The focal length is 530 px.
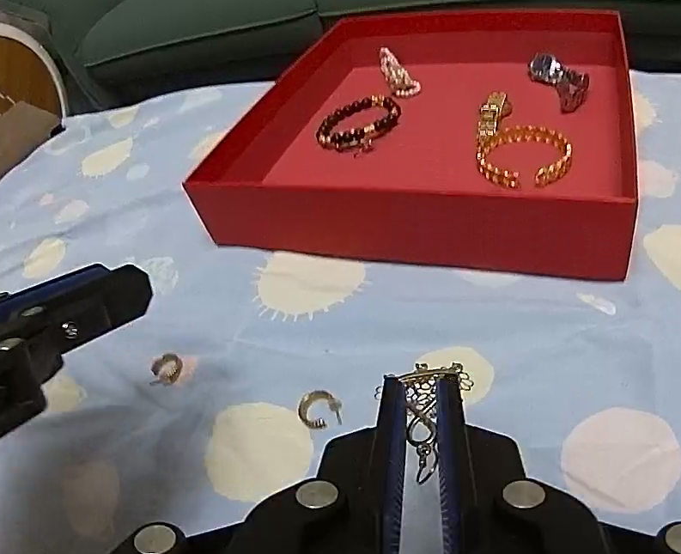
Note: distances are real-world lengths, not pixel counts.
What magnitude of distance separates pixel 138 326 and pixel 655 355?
275 mm

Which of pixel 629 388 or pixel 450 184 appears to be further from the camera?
pixel 450 184

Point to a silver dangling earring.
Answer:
(422, 426)

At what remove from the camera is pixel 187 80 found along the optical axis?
1.17 m

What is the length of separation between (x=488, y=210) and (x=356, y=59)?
29.0cm

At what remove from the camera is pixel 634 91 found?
32.9 centimetres

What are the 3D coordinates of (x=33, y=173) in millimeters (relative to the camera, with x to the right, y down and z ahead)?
(-359, -112, 528)

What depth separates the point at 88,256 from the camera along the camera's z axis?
0.37 meters

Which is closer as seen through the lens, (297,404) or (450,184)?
(297,404)

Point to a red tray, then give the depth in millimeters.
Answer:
[420, 229], 250 millimeters

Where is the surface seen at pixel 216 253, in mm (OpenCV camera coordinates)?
(-78, -14, 327)

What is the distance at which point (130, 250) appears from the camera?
1.182 ft

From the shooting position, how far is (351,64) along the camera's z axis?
456 mm

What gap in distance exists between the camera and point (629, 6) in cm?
69.3

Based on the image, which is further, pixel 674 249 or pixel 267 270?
pixel 267 270

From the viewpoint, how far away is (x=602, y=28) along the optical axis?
342mm

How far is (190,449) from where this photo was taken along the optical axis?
231 millimetres

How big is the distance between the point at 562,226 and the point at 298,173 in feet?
0.66

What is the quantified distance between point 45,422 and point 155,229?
160 millimetres
